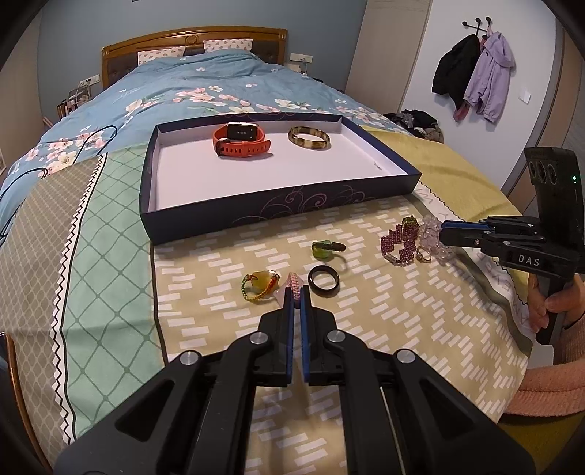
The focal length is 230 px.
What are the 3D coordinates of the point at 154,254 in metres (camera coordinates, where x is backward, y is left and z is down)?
(-0.142, 0.103, 0.014)

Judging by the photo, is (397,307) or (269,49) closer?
(397,307)

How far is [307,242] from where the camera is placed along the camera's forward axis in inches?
6.99

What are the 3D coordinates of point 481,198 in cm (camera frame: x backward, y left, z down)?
(-31.9, -35.9, -7.1)

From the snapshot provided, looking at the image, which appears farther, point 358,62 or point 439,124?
point 358,62

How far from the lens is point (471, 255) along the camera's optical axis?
20.3cm

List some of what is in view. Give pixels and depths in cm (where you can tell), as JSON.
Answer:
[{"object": "yellow-green cord charm", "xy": [259, 287]}, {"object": "tortoiseshell bangle", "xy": [308, 138]}, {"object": "pink braided bracelet", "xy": [295, 287]}, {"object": "dark blue tray", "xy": [292, 210], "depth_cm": 19.1}, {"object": "green ring", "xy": [323, 249]}, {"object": "green patterned cloth", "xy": [113, 274], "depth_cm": 12.2}]

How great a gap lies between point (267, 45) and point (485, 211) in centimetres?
223.4

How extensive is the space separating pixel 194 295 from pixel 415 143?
508mm

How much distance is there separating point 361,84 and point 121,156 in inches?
102.14

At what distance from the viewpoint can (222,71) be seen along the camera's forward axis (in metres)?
1.212

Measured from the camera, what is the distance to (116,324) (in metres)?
0.099

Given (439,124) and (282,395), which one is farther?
(439,124)

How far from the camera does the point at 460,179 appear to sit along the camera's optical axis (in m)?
0.352

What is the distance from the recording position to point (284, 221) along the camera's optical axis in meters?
0.189

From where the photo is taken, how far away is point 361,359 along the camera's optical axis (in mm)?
66

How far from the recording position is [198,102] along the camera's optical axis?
1.649 ft

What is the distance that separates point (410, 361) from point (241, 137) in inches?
11.61
